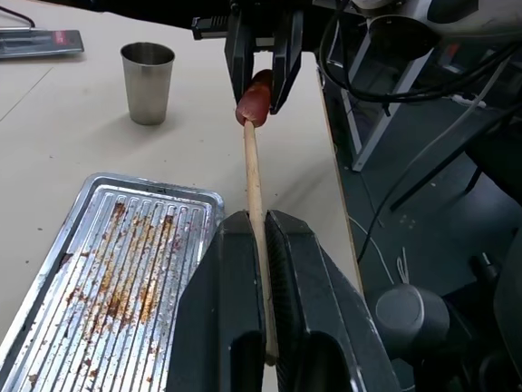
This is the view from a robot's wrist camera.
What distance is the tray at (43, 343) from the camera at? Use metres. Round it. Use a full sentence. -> Seen from the camera, the tray at (43, 343) lies at a depth of 0.25 m.
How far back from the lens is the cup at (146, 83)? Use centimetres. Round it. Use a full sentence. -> From the viewpoint of this photo, the cup at (146, 83) is 41 cm away.
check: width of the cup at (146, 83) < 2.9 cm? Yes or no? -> no
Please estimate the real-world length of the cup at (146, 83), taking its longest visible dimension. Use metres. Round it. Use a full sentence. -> The length of the cup at (146, 83) is about 0.10 m.
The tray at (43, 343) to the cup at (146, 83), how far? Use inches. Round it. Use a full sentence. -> The segment joining the tray at (43, 343) and the cup at (146, 83) has a length of 11 in.
